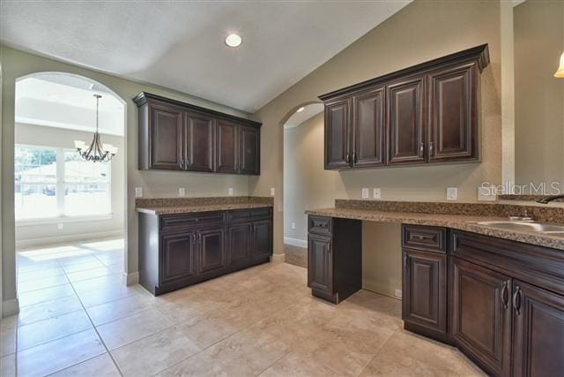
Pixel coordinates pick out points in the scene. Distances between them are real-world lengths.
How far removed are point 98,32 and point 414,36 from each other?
10.9 feet

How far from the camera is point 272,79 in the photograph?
3.82m

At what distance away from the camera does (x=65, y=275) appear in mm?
3664

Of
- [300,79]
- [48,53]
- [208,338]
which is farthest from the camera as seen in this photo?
[300,79]

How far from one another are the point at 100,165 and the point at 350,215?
6.77 meters

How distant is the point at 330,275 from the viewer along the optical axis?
9.14 ft

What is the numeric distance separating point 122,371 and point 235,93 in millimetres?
3618

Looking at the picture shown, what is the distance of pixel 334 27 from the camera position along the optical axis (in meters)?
3.04

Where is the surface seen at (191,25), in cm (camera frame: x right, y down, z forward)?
(-95, -172, 267)

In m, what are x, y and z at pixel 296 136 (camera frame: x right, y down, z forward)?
(0.33, -1.18, 5.76)

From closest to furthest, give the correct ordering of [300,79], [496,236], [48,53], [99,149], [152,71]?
[496,236]
[48,53]
[152,71]
[300,79]
[99,149]

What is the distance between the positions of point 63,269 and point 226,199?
269cm

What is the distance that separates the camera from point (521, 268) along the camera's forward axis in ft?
4.86

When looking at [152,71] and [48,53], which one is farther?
[152,71]

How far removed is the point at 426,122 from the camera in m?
2.45

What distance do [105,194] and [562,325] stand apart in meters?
8.13

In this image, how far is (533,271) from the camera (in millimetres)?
1410

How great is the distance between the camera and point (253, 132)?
178 inches

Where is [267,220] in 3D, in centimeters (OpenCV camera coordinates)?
(-25, 54, 428)

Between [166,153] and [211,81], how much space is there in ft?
4.02

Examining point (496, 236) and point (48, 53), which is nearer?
point (496, 236)

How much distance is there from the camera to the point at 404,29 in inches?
114

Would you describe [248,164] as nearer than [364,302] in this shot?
No
